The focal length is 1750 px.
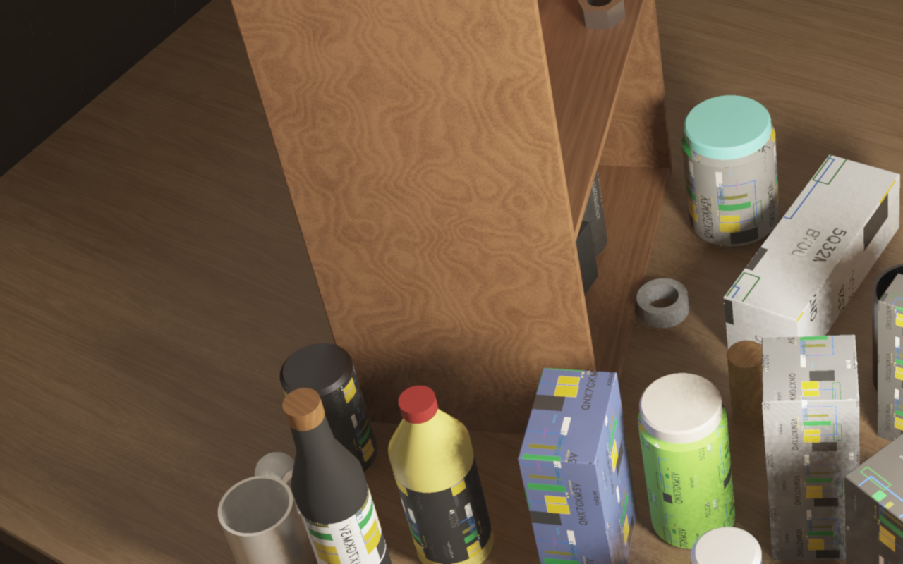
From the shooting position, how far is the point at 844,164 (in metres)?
1.701

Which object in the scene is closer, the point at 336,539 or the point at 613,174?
the point at 336,539

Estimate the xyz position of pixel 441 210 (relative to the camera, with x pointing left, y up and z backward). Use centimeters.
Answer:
(0.8, 5.9, -143.4)

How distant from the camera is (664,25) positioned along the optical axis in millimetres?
2029

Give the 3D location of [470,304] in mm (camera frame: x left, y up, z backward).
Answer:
(-17, -19, -1506)

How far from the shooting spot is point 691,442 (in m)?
1.397

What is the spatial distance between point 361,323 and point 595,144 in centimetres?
26.2

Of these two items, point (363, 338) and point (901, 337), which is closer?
point (901, 337)

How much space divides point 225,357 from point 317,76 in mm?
472

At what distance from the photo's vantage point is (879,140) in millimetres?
1824

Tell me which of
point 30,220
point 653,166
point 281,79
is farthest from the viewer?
point 30,220

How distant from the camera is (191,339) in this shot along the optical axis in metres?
1.781

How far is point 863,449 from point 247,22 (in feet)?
2.137

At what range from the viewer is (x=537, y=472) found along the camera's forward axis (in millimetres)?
1366

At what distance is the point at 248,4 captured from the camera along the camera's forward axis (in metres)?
1.329

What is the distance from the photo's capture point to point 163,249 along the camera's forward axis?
1.889 meters

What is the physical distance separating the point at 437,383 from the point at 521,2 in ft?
1.462
